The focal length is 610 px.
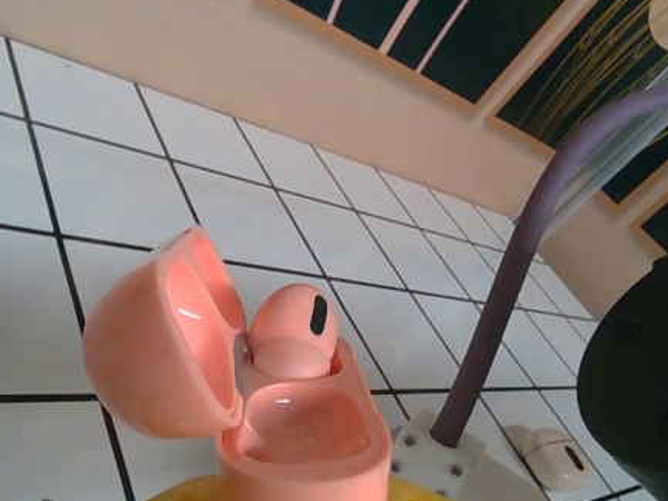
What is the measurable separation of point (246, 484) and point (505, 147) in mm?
777

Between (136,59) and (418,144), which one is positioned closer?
(136,59)

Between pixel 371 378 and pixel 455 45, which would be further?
pixel 455 45

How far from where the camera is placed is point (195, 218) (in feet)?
1.306

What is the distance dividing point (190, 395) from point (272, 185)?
448 mm

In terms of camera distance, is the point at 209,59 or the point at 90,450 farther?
the point at 209,59

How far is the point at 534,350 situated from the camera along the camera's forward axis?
59.7 centimetres

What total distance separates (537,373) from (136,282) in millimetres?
543

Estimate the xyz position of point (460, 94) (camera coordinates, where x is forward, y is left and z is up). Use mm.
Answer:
(682, -135, 166)

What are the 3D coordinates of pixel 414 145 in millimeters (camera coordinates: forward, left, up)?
(708, -89, 117)

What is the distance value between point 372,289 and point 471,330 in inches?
4.49

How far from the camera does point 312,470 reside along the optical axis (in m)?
0.065

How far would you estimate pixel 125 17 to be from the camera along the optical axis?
0.450 metres

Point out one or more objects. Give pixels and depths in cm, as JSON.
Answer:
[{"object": "coral charging case", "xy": [303, 475], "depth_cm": 6.4}, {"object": "pale earbud", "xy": [554, 455], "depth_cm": 41.8}]

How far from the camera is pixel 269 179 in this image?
0.511 m

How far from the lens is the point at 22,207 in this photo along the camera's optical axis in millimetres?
304

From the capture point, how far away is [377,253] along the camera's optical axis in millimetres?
536

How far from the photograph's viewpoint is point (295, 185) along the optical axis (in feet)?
1.757
